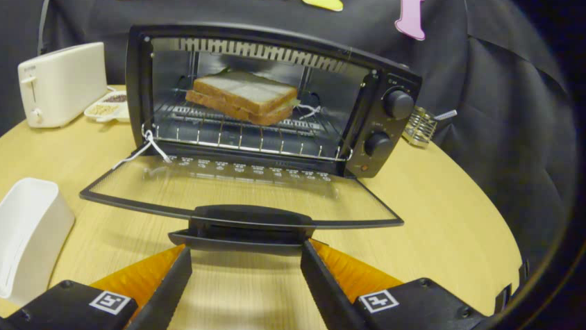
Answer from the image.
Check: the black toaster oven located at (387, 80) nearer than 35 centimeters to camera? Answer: Yes
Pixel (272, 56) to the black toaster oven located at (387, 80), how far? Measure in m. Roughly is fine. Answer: Around 0.13 meters
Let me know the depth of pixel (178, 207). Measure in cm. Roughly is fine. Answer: Around 21 centimeters
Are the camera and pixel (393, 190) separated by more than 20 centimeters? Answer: Yes
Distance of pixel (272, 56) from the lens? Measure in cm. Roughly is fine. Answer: Around 20 centimeters
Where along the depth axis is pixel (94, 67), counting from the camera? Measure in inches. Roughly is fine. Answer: Around 11 inches
